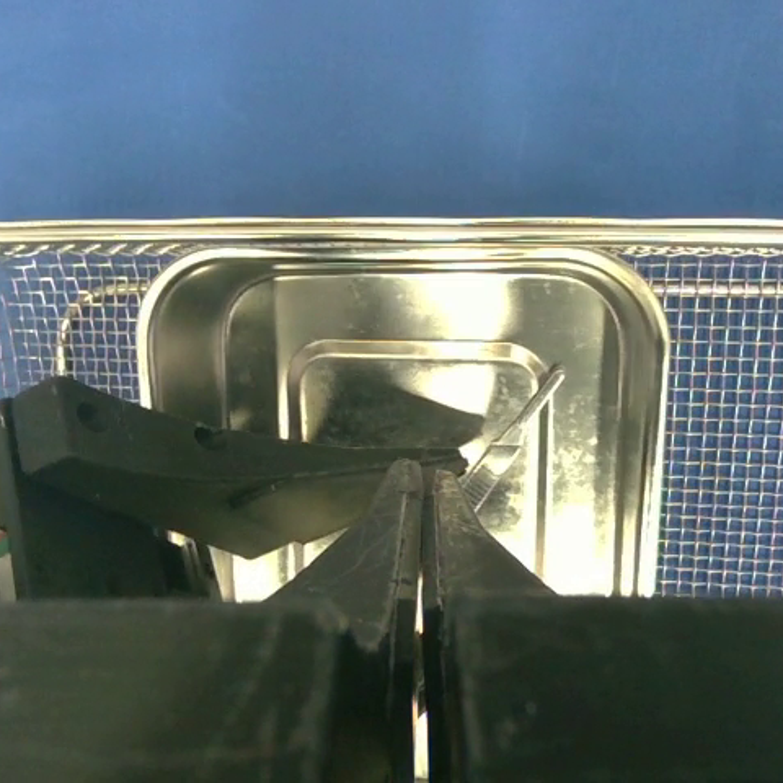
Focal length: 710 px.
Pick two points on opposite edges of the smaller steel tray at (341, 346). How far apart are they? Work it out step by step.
Real size ≈ 16.3 cm
Edges: (141, 393), (661, 426)
Apparent size = √((661 − 141)² + (426 − 393)²) = 521 px
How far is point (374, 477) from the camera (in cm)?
20.1
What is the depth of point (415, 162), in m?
0.242
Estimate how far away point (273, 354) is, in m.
0.253
